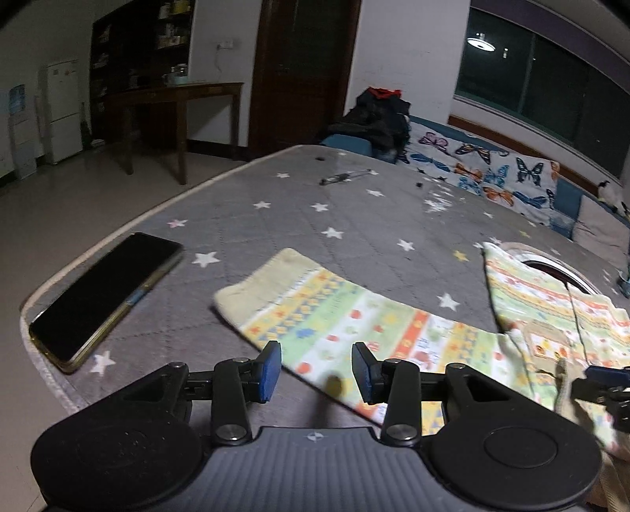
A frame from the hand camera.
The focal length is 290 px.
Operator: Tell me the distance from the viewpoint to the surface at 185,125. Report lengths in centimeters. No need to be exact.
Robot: 183
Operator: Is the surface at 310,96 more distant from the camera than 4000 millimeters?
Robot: Nope
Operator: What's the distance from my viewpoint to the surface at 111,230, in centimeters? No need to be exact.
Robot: 148
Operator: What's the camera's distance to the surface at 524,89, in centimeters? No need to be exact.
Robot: 180
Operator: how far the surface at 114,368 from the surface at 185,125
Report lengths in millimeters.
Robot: 2218
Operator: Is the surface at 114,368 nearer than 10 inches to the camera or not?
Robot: Yep
